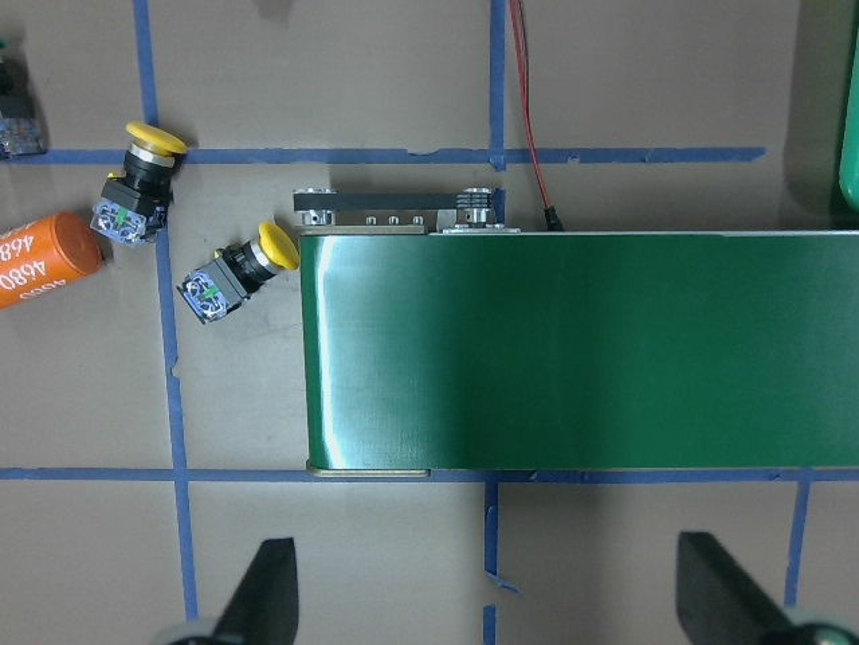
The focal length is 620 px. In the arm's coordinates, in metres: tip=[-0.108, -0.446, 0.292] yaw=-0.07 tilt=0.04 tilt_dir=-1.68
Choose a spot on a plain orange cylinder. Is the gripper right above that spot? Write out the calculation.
Plain orange cylinder: at (51, 251)
Where the gripper would land: (456, 360)
Gap right in the image: about -0.263 m
Gap up in the image: about 0.073 m
Image right, in the arm's axes = (cos(yaw), sin(yaw)) = (cos(-0.07), sin(-0.07)) = (0.998, -0.070)
Image up, in the arm's axes = (-sin(yaw), cos(yaw)) = (0.070, 0.998)
Move = gap right * image right + gap up * image up = -0.263 * (0.998, -0.070) + 0.073 * (0.070, 0.998) = (-0.257, 0.091) m
Goal = tip + move = (-0.108, -0.446) + (-0.257, 0.091) = (-0.365, -0.355) m
Distance to move = sqrt((-0.257)^2 + 0.091^2) = 0.273 m
Lined up (within 0.02 m)? 0.273 >= 0.02, so no
